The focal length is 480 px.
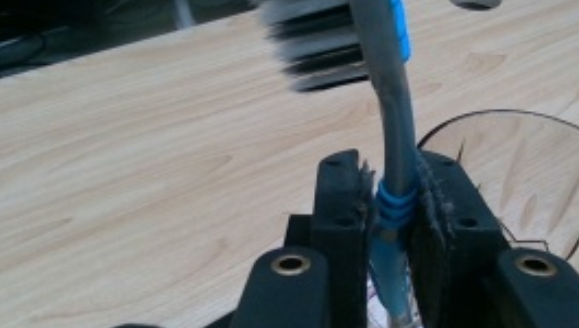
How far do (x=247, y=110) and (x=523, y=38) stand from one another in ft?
0.783

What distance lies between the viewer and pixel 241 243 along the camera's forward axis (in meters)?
0.263

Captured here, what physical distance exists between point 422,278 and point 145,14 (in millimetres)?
1959

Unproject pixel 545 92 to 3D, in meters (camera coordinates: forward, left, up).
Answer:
(0.329, -0.187, 0.052)

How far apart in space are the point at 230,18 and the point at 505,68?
0.798 feet

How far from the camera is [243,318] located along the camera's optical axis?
6.1 centimetres

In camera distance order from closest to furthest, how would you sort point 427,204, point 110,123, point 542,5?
1. point 427,204
2. point 110,123
3. point 542,5

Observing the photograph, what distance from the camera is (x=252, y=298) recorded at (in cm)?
6.5

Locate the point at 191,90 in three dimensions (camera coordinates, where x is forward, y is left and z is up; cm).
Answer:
(36.6, 7.2, 5.5)

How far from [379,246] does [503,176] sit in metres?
0.114

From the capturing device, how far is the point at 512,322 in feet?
0.207

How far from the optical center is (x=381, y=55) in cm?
7.5

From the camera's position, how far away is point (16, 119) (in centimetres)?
35.8

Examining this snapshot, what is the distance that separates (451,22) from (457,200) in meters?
0.366

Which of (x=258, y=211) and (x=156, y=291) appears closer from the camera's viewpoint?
(x=156, y=291)

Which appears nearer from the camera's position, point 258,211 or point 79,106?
point 258,211

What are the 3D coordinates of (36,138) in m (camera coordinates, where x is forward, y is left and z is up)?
(0.341, 0.171, 0.017)

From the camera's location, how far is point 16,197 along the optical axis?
0.994 ft

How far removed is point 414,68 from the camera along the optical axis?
0.362 metres

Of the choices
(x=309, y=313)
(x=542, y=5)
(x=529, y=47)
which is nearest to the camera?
(x=309, y=313)

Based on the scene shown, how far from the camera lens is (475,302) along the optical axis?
7.7 cm

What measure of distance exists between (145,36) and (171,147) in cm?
154.9

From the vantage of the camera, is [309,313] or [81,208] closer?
[309,313]
